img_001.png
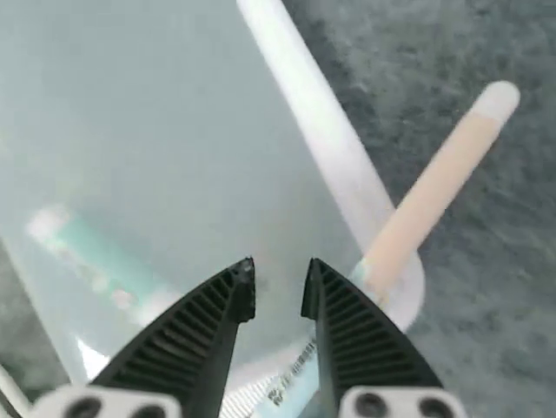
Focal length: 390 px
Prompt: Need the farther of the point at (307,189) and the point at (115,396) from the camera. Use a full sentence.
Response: Checking the point at (307,189) against the point at (115,396), the farther from the camera turns out to be the point at (307,189).

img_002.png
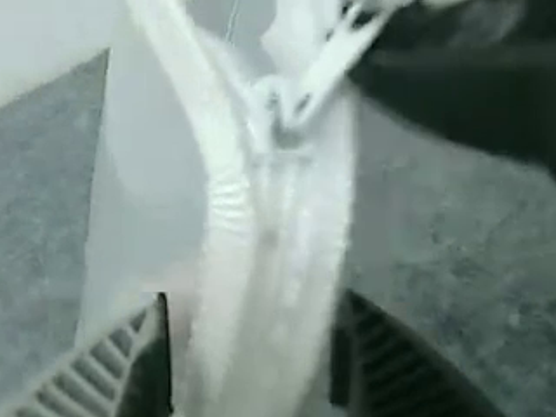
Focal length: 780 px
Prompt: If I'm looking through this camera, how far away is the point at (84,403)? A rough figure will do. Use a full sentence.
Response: The depth of the point at (84,403) is 10 centimeters.

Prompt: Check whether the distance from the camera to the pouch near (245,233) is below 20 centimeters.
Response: yes

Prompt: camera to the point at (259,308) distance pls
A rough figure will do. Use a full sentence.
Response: The z-distance from the camera to the point at (259,308) is 12 centimeters.

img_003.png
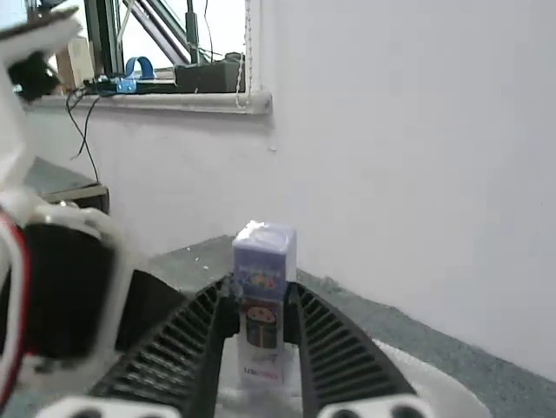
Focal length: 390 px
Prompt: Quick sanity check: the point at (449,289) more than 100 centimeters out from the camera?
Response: no

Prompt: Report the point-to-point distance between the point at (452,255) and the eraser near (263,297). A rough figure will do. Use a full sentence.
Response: The point at (452,255) and the eraser near (263,297) sit about 46 centimeters from each other.

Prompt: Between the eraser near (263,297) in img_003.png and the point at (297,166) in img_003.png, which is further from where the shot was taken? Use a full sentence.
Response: Of the point at (297,166) in img_003.png and the eraser near (263,297) in img_003.png, the camera is farther from the point at (297,166) in img_003.png.

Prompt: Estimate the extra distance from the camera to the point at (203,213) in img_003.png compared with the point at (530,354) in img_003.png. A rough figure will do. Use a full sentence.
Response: The distance from the camera to the point at (203,213) in img_003.png exceeds that to the point at (530,354) in img_003.png by 41 centimeters.

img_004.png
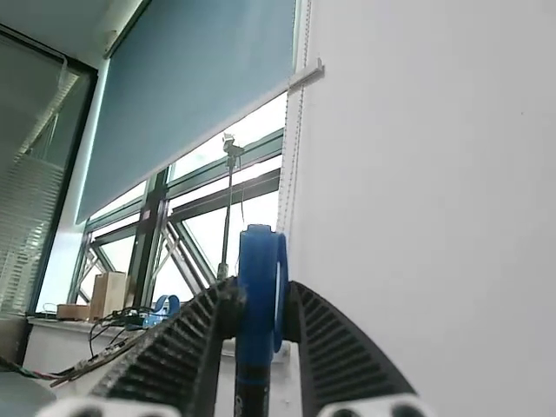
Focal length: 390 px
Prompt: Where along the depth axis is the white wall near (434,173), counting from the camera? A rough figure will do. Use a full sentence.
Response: The white wall near (434,173) appears at a camera distance of 55 centimeters.

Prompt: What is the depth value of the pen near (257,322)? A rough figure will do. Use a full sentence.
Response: The range from the camera to the pen near (257,322) is 12 centimeters.

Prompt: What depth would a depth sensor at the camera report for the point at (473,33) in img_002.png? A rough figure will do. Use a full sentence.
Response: Measured from the camera, the point at (473,33) in img_002.png is 9 centimeters away.

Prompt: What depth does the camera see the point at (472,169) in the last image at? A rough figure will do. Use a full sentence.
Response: The depth of the point at (472,169) in the last image is 51 centimeters.

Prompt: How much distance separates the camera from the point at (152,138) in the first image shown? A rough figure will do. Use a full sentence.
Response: From the lens, the point at (152,138) in the first image shown is about 17 centimeters away.

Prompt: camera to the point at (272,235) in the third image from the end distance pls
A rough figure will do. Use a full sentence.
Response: The camera sees the point at (272,235) in the third image from the end at a depth of 12 centimeters.

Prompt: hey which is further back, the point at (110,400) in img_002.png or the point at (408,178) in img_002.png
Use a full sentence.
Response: Looking at the point at (110,400) in img_002.png and the point at (408,178) in img_002.png, the one further back is the point at (408,178) in img_002.png.

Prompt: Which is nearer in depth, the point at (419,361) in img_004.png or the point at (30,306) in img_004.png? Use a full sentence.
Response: Of the two, the point at (419,361) in img_004.png and the point at (30,306) in img_004.png, the one nearest the camera is the point at (419,361) in img_004.png.

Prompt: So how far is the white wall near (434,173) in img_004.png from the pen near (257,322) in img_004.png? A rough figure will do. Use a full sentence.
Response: The estimated distance from the pen near (257,322) in img_004.png to the white wall near (434,173) in img_004.png is 48 centimeters.

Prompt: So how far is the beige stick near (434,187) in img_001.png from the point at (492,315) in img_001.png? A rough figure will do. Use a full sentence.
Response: The distance separating the beige stick near (434,187) in img_001.png and the point at (492,315) in img_001.png is roughly 6 centimeters.

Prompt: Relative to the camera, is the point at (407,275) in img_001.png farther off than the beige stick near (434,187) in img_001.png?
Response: yes

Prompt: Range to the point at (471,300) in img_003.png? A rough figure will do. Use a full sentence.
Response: The z-distance from the camera to the point at (471,300) in img_003.png is 51 centimeters.

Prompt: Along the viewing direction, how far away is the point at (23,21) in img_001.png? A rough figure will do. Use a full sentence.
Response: The point at (23,21) in img_001.png is at a depth of 18 centimeters.

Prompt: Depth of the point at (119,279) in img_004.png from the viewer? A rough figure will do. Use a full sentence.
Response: Along the camera's viewing axis, the point at (119,279) in img_004.png is 154 centimeters out.

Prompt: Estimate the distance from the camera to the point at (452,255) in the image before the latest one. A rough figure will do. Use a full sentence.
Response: The camera's distance to the point at (452,255) in the image before the latest one comes out to 52 centimeters.

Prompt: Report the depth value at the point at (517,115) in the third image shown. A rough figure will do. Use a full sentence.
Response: The camera sees the point at (517,115) in the third image shown at a depth of 44 centimeters.

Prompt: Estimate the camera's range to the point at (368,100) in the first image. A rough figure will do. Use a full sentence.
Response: Along the camera's viewing axis, the point at (368,100) in the first image is 16 centimeters out.

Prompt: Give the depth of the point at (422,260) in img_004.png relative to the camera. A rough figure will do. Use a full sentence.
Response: The range from the camera to the point at (422,260) in img_004.png is 53 centimeters.

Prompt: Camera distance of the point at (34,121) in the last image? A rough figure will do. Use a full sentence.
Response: The camera sees the point at (34,121) in the last image at a depth of 236 centimeters.

